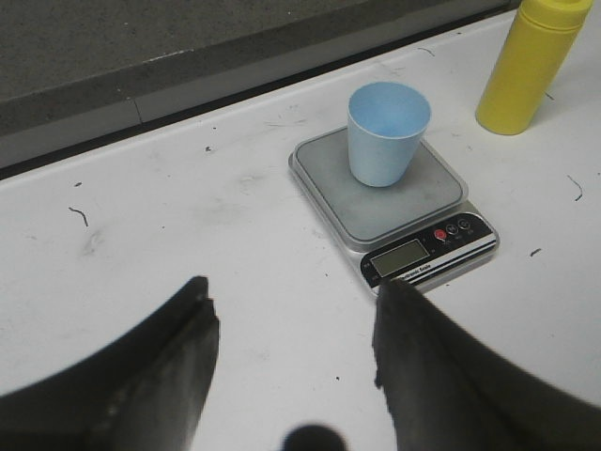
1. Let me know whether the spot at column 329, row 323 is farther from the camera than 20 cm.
Yes.
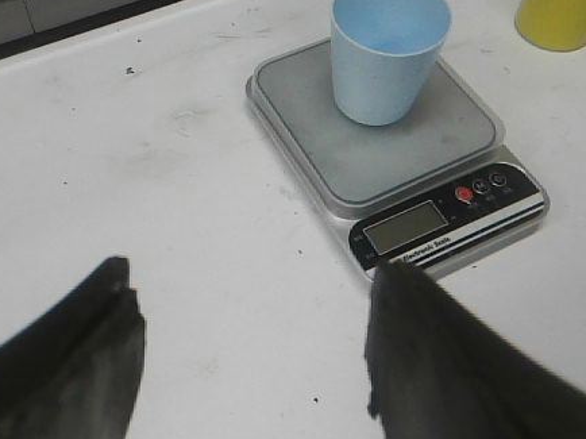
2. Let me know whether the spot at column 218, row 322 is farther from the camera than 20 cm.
Yes.
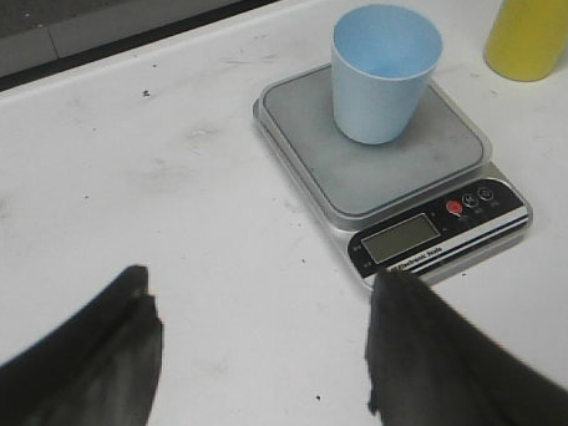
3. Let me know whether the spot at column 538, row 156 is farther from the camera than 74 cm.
No.
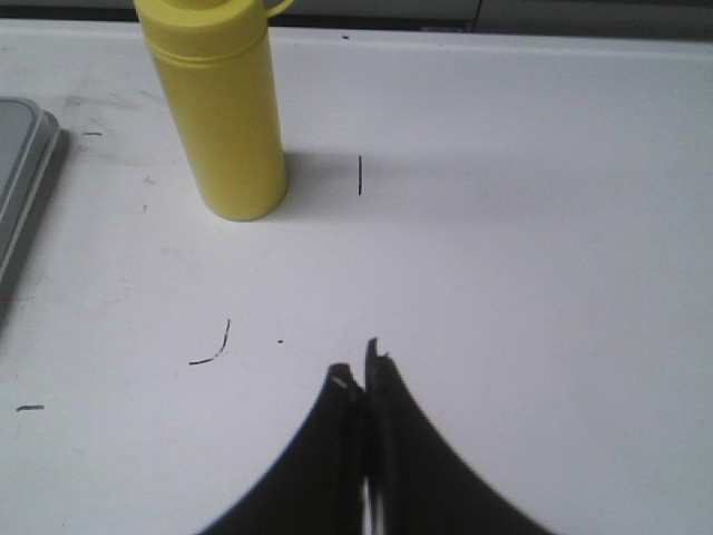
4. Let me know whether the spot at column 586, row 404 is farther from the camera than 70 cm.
No.
